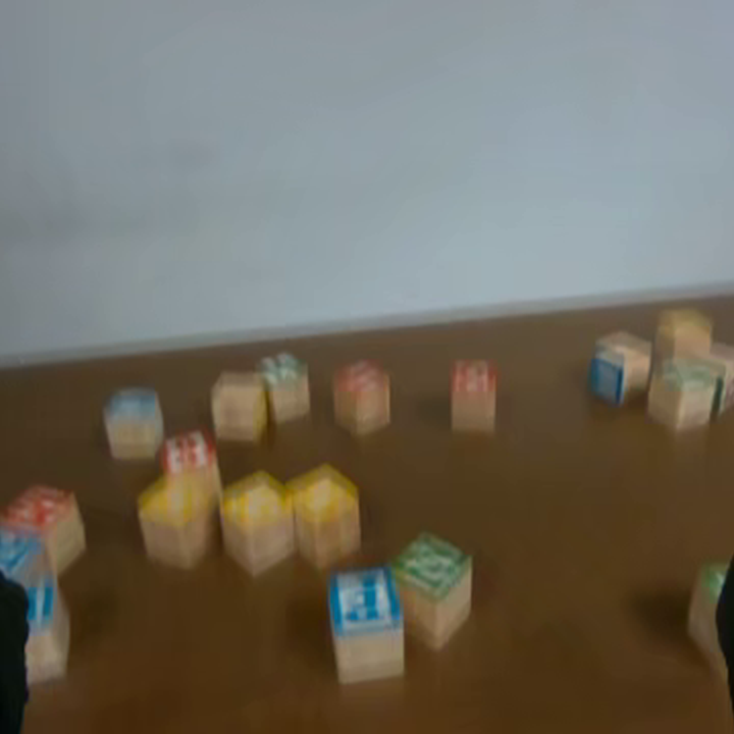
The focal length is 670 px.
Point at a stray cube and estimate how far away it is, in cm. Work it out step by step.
Position in the image: (361, 590)
Edge pixels: (361, 571), (372, 677)
Apparent size = √((372 - 361)² + (677 - 571)²) = 107 px
Real size ≈ 4.5 cm
Depth = focal length · real size / apparent size = 670 · 4.5 / 107 = 28.2 cm
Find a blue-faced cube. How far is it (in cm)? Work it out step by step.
Position in the image: (135, 425)
Edge pixels: (133, 390), (133, 457)
Apparent size = 457 - 390 = 67 px
Real size ≈ 4.8 cm
Depth = focal length · real size / apparent size = 670 · 4.8 / 67 = 48.0 cm
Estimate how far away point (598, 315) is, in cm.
64.2
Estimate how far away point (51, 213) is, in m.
0.560
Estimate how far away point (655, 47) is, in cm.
56.0
